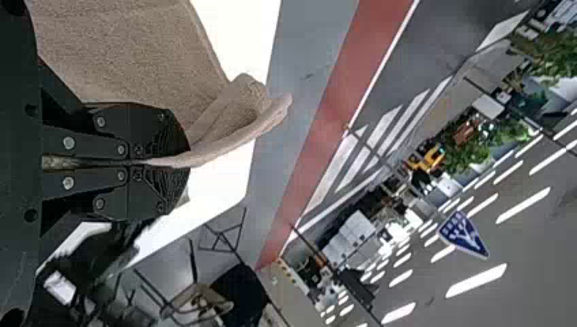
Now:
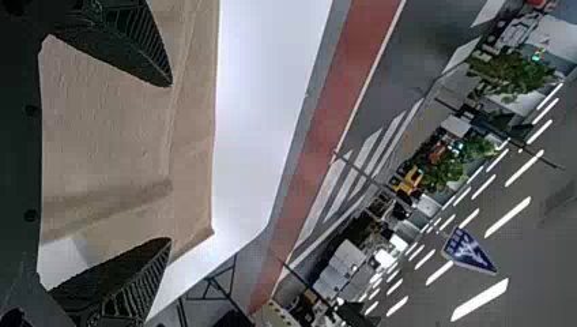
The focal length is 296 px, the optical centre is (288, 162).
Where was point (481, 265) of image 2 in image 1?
[473, 248]
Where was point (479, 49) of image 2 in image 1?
[525, 25]
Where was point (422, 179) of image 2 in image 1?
[443, 159]
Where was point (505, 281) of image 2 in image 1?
[503, 266]
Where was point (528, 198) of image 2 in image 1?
[548, 188]
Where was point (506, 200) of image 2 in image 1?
[526, 188]
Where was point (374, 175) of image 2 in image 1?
[392, 151]
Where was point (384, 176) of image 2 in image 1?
[402, 153]
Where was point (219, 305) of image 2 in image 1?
[227, 258]
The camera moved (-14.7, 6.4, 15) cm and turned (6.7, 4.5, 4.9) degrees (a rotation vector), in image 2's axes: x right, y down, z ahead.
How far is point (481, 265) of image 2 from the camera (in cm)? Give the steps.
In image 1: (473, 248)
Lens distortion: small
Without the rotation = (473, 248) rotated by (-6.7, -4.5, -4.9) degrees = (456, 267)
Parallax in x = 456 − 481 = -25 px
Pixels from centre = 456 − 288 = 168 px
Depth = (focal length × move right − pixels from centre × move ahead) ÷ parallax = (296 × (-14.7) − 168 × 15) ÷ (-25) = (-4351.2 − 2520) ÷ (-25) = -6871.2 ÷ (-25) = 274.8 cm
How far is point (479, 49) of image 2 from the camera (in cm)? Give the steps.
In image 1: (525, 25)
Lens distortion: small
Without the rotation = (525, 25) rotated by (-6.7, -4.5, -4.9) degrees = (470, 55)
Parallax in x = 470 − 479 = -9 px, too small to triangulate
Depth by eye ≈ 777.1 cm
